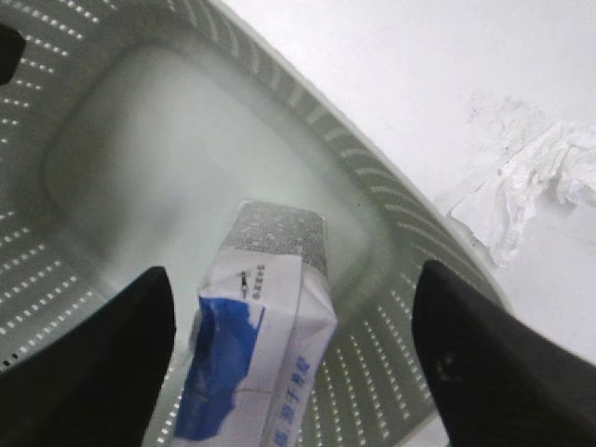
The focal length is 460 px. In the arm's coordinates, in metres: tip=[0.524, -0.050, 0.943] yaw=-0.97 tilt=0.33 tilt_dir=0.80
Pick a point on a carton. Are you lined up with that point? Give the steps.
Carton: at (264, 353)
Spot straight below the gripper: (295, 302)
Error right in the picture ≈ -0.008 m
Error up in the picture ≈ -0.012 m
Picture right, in the arm's axes = (cos(yaw), sin(yaw)) = (cos(-0.97), sin(-0.97)) = (0.565, -0.825)
Picture up, in the arm's axes = (-sin(yaw), cos(yaw)) = (0.825, 0.565)
Move = error right * picture right + error up * picture up = -0.008 * (0.565, -0.825) + (-0.012) * (0.825, 0.565) = (-0.014, 0.000) m
Target = tip + move = (0.524, -0.050) + (-0.014, 0.000) = (0.510, -0.050) m
Length of the move = sqrt((-0.014)^2 + 0.000^2) = 0.014 m
Lined up (within 0.02 m)? 0.014 < 0.02, so yes
